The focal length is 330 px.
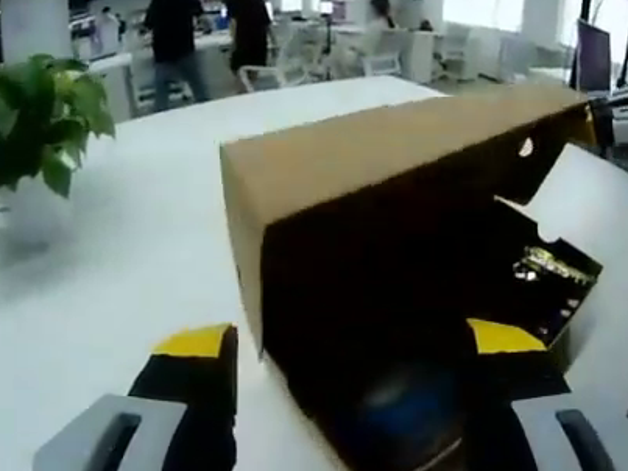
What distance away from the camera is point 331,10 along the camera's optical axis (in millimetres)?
3123

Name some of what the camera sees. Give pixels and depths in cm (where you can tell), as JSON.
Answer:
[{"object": "shoe box", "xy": [416, 262], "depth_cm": 30.1}, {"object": "potted plant", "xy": [14, 139]}, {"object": "tabletop", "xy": [151, 262], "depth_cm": 40.3}]

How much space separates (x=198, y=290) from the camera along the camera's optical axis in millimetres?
368

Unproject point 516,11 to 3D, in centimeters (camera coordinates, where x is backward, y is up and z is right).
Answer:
(-335.9, 324.9, 299.5)

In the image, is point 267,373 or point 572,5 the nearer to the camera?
point 267,373

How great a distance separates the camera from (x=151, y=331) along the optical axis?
0.320 m

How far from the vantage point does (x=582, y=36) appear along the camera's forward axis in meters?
0.567

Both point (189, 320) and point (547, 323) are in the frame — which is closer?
point (547, 323)

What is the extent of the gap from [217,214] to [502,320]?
40.4 cm

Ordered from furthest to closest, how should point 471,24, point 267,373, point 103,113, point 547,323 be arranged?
1. point 471,24
2. point 103,113
3. point 267,373
4. point 547,323

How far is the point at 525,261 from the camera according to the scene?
0.281 m

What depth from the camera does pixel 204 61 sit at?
261.3 centimetres

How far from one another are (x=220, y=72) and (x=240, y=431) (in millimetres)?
3095

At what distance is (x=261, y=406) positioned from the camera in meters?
0.262

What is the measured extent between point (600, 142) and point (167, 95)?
2.963 meters

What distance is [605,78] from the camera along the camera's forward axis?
0.690 meters

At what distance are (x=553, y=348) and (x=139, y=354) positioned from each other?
16.95 inches

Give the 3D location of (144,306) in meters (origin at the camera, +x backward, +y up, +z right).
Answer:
(-0.347, -0.090, -0.200)
